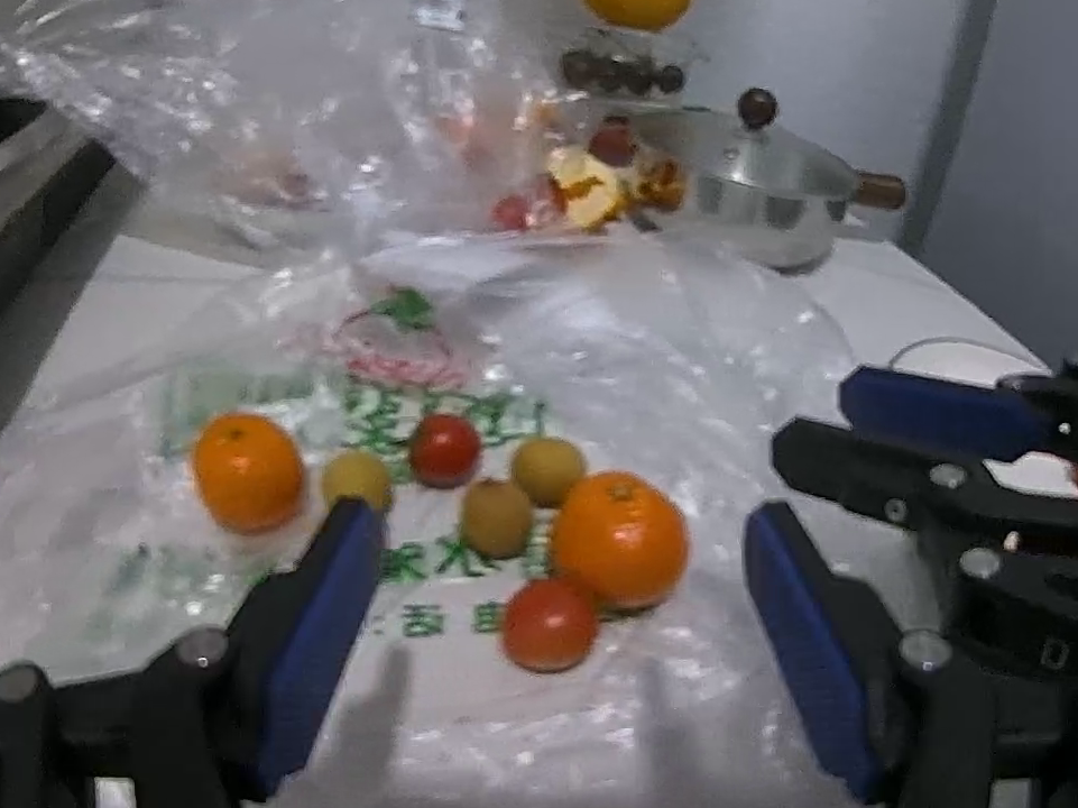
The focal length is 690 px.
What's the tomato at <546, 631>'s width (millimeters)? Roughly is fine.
28
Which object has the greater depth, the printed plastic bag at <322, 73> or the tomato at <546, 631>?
printed plastic bag
